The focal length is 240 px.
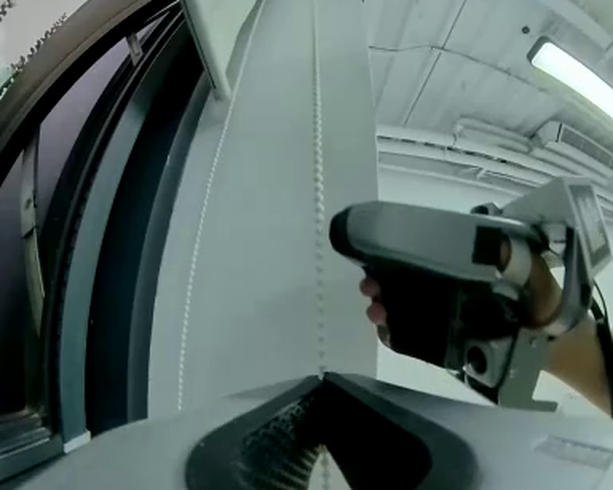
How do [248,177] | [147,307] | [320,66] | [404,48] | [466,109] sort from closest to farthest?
[147,307], [248,177], [320,66], [404,48], [466,109]

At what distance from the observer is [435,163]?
1.767 meters

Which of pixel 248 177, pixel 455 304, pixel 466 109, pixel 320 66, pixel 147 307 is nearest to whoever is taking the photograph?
pixel 455 304

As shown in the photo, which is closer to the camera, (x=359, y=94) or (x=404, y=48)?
(x=359, y=94)

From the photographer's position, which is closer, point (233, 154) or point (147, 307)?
point (147, 307)

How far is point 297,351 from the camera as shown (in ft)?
0.687

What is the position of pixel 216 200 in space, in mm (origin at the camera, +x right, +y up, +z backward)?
(-98, 50, -254)

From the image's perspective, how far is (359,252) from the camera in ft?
0.377

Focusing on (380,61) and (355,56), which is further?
(380,61)

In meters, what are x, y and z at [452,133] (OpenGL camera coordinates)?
(1.007, 0.794, -1.459)

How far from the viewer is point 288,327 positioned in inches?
8.50

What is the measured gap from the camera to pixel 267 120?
286 mm

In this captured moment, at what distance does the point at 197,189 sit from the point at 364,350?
24.5 cm

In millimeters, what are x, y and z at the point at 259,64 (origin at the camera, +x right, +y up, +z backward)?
(-72, 277, -323)

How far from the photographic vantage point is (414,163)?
1.765m

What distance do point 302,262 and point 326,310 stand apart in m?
0.052

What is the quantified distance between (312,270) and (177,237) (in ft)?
0.484

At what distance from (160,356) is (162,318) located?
1.54 inches

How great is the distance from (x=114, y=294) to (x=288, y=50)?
0.414m

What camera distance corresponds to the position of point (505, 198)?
181.0cm

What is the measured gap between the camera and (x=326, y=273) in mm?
229

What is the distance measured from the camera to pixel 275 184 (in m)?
0.259

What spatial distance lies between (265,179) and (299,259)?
0.098m
